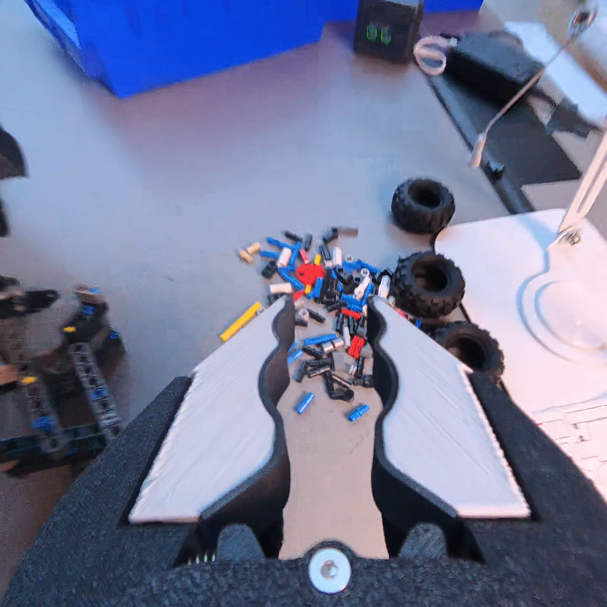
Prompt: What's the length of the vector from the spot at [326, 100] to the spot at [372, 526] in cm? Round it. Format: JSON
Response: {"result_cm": 43}

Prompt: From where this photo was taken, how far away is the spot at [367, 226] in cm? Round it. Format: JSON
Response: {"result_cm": 33}

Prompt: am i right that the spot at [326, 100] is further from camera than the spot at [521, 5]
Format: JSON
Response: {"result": false}

